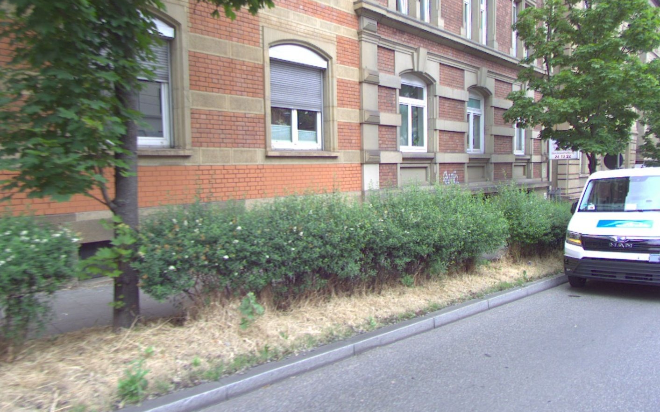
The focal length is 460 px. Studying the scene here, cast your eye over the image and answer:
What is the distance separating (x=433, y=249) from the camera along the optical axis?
728 centimetres

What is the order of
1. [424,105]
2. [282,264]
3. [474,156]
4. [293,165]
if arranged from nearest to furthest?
[282,264] < [293,165] < [424,105] < [474,156]

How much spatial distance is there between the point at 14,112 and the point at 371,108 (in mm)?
8511

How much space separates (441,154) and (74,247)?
11.6 metres

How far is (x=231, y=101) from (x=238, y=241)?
4467mm

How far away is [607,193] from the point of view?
34.1ft

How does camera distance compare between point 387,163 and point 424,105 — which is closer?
point 387,163

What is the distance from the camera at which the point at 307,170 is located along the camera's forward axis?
9.69 metres

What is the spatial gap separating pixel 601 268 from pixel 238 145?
674 cm

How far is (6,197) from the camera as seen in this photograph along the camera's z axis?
3.54m

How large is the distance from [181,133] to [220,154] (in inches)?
32.8

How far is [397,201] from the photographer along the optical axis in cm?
679

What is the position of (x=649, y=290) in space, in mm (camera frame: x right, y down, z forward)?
(5566, 1433, 8598)

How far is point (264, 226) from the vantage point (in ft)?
15.5

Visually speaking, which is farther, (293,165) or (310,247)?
(293,165)

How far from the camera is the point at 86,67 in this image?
3.35 metres

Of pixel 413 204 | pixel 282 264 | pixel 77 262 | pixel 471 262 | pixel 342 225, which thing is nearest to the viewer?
pixel 77 262

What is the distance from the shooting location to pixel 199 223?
4395 mm

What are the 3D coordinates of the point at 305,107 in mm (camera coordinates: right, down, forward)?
(-539, -2025, 9896)

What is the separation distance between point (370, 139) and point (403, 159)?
65.5 inches

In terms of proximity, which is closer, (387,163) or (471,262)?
(471,262)

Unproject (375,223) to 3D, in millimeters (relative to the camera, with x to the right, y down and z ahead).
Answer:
(575, 215, 5952)

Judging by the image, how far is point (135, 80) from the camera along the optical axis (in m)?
4.00
